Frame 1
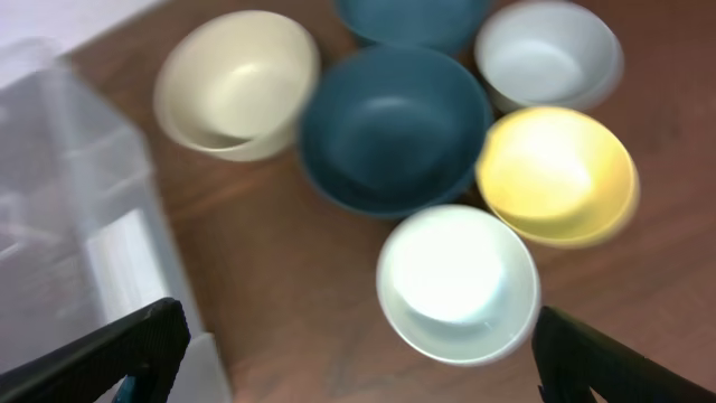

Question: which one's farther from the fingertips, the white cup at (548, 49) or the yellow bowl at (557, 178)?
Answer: white cup

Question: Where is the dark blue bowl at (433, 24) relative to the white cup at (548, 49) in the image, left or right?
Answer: left

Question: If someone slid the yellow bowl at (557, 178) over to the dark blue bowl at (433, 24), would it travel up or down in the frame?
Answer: up

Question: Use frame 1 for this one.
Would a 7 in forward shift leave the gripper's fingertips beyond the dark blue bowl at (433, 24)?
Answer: No.

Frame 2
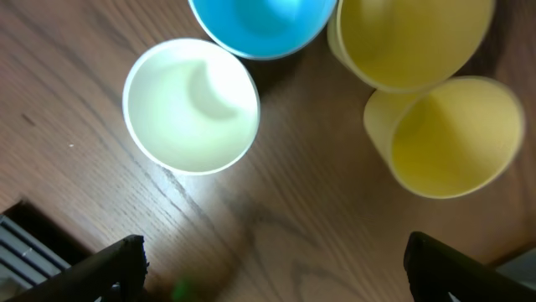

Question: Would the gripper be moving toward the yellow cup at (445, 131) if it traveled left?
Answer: No.

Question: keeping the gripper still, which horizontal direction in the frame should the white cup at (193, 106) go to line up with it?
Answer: right

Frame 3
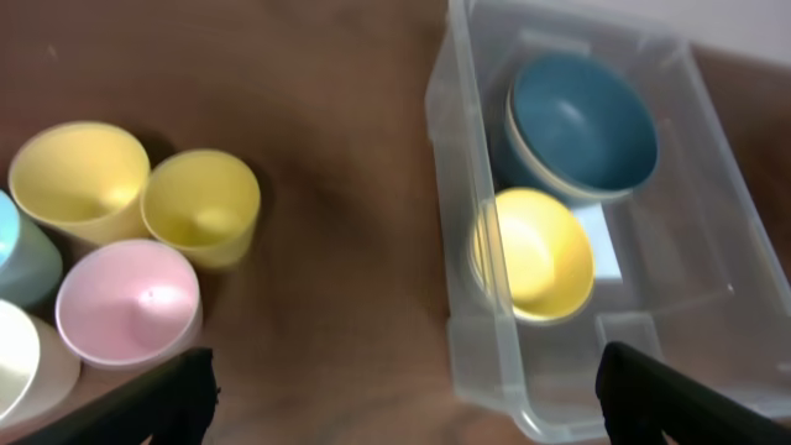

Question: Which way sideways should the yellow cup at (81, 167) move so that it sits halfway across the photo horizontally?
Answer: right

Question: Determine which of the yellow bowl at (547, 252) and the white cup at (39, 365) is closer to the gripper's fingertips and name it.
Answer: white cup

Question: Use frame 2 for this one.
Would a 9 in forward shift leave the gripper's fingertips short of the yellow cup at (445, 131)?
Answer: No.

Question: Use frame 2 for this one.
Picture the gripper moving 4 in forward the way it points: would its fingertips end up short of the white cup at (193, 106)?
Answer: Yes.

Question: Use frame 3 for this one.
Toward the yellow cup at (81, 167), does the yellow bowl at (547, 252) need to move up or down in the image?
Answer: up

